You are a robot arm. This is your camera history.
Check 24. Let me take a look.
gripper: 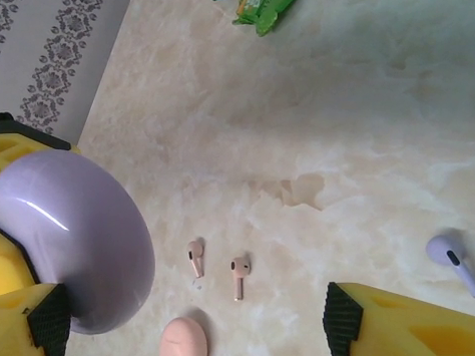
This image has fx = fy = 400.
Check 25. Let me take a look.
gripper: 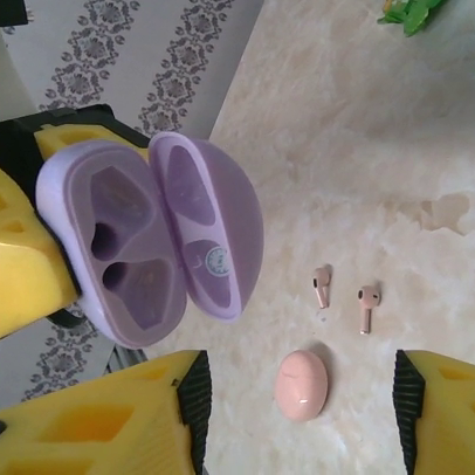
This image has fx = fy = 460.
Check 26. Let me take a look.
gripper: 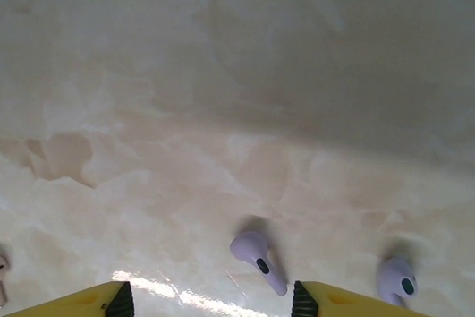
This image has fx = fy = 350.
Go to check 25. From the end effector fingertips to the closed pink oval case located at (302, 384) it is 248 mm.
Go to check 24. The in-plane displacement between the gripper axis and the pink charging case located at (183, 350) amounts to 9 mm left and 200 mm down.
